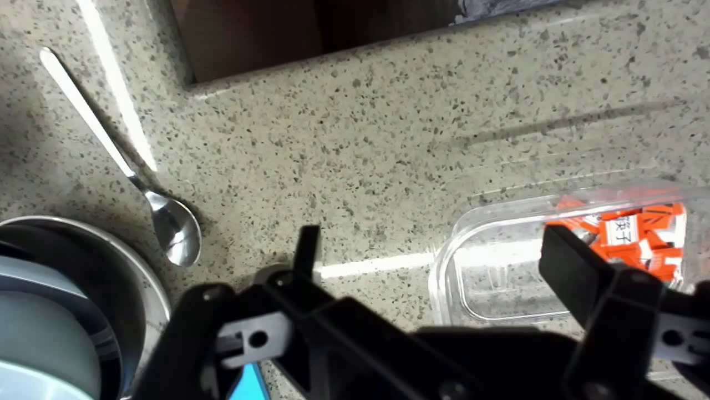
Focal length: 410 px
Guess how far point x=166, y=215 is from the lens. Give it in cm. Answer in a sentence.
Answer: The z-distance from the camera to point x=166, y=215 is 31.3 centimeters.
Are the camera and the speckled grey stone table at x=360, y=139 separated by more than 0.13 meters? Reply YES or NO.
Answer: YES
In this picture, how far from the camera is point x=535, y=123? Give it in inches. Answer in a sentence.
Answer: Point x=535, y=123 appears at a camera distance of 10.8 inches.
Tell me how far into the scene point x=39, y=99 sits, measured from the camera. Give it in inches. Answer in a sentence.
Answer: The estimated depth of point x=39, y=99 from the camera is 12.0 inches.
